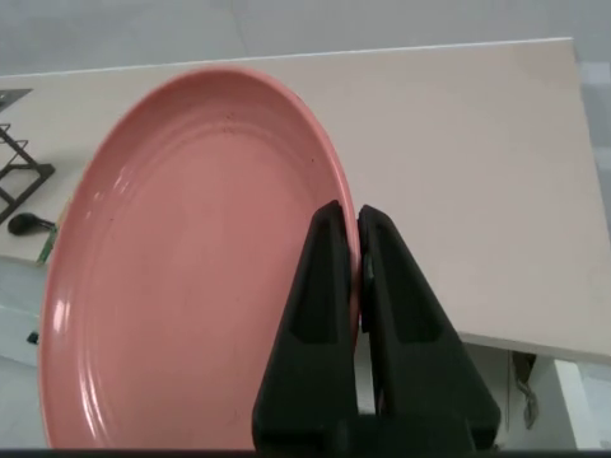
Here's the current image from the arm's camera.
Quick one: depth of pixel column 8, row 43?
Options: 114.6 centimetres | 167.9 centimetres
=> 114.6 centimetres
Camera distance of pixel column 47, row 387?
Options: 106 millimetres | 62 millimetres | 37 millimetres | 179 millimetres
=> 179 millimetres
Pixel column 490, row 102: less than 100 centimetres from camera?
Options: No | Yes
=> Yes
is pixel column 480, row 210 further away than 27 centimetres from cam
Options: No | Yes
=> Yes
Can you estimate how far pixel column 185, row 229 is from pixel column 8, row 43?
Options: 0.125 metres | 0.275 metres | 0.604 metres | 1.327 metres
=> 1.327 metres
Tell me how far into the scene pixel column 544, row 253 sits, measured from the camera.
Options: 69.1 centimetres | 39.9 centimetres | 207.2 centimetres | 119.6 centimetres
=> 39.9 centimetres
